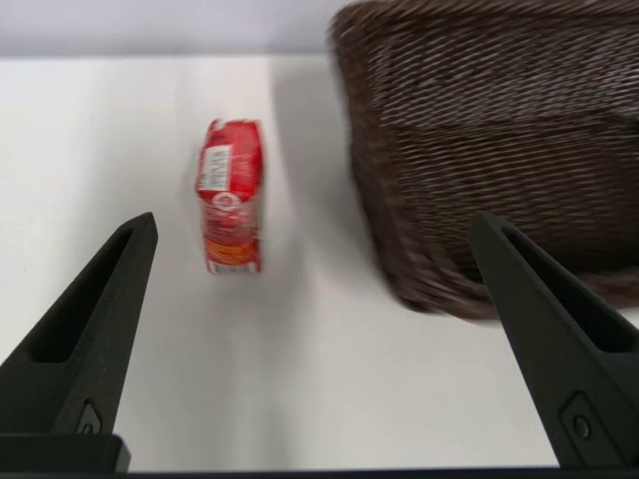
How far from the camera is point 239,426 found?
23.2 centimetres

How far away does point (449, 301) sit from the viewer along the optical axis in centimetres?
18.3

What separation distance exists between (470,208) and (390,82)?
0.108 m

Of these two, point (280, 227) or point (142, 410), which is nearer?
point (142, 410)

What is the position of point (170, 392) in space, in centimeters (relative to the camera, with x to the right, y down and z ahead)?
(-8.4, 8.7, 23.4)

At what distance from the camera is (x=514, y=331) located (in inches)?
4.12

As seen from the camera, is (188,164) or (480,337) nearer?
(480,337)

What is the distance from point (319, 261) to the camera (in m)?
0.293

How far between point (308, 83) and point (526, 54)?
0.172 m

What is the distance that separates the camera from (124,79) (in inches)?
14.13

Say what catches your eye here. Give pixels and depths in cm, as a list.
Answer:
- milk [229,193]: 20.6 cm

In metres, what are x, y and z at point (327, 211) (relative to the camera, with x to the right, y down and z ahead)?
(0.005, -0.020, 0.316)

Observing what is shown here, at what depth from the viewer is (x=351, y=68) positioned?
24.6 centimetres

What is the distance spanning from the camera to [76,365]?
7.0 cm

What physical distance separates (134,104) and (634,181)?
0.406m

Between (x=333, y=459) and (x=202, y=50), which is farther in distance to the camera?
(x=202, y=50)

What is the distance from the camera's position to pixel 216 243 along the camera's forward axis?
9.25 inches

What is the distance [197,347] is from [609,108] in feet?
1.241
